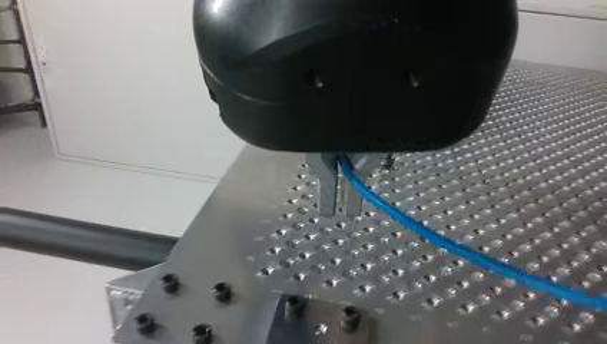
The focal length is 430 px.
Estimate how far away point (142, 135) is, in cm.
154.3
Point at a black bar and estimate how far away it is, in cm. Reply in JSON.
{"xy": [76, 240], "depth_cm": 32.2}
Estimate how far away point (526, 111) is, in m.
0.56
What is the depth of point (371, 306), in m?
0.25
